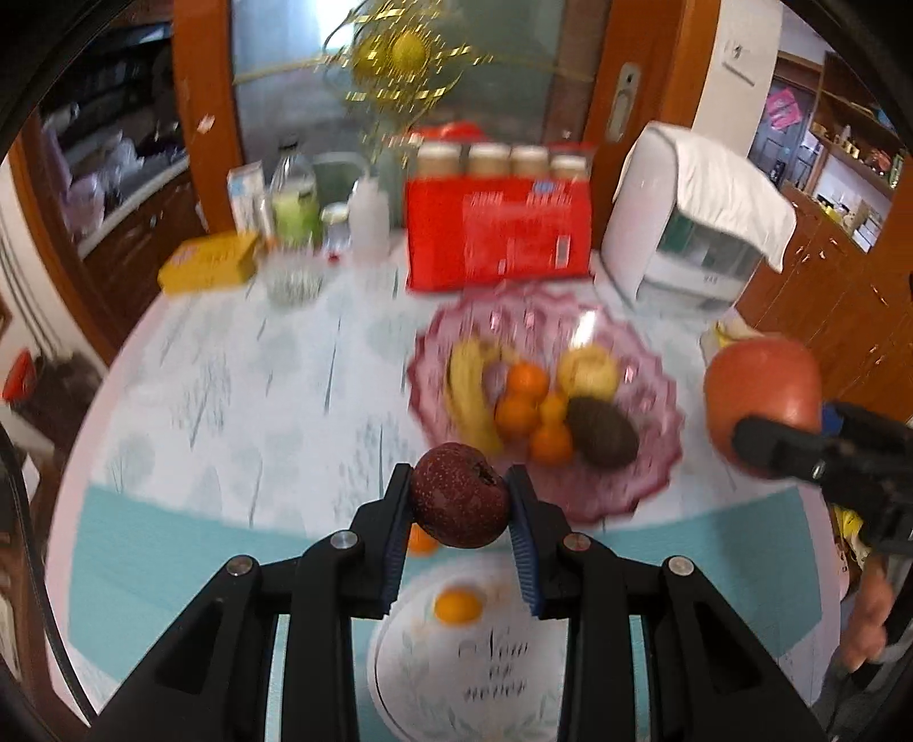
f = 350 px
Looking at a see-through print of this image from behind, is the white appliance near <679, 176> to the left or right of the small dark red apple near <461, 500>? Left
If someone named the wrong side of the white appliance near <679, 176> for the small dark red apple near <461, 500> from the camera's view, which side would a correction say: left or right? Left
